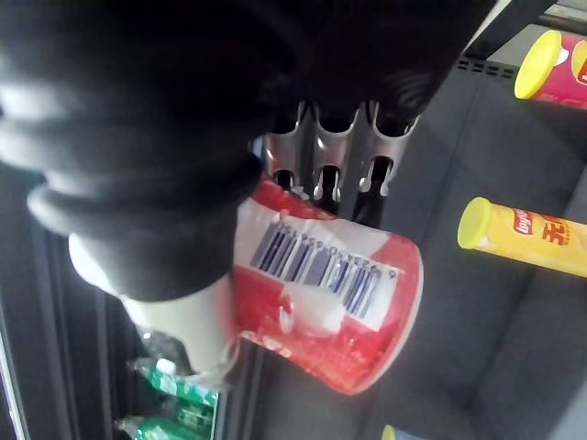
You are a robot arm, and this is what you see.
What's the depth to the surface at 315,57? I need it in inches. Roughly 2.4 inches
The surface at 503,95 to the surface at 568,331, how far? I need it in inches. Roughly 15.7 inches
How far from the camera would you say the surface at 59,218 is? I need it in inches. Roughly 2.0 inches
